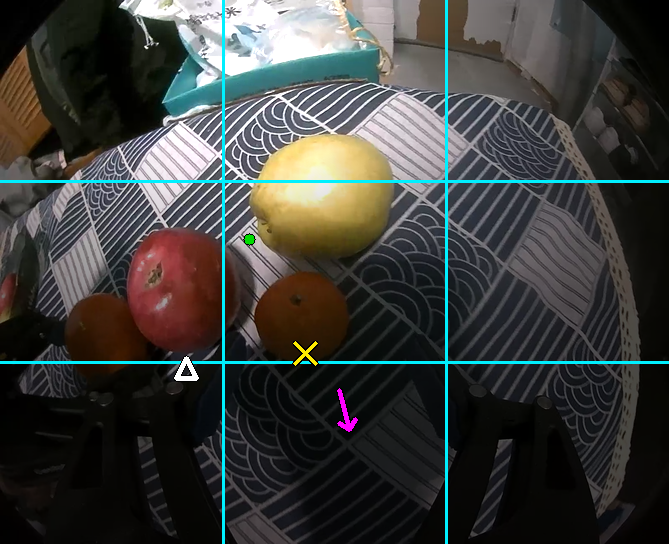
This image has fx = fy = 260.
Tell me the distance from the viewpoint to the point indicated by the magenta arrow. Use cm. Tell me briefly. Looks like 12 centimeters.
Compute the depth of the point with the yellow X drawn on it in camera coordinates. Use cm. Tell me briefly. Depth: 12 centimeters.
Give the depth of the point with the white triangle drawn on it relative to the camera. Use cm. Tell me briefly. Depth: 15 centimeters.
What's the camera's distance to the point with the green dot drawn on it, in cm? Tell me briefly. 17 centimeters.
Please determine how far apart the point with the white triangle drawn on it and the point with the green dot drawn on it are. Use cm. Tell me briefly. Roughly 10 centimeters.
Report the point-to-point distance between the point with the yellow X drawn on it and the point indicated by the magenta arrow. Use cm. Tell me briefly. That's roughly 5 centimeters.
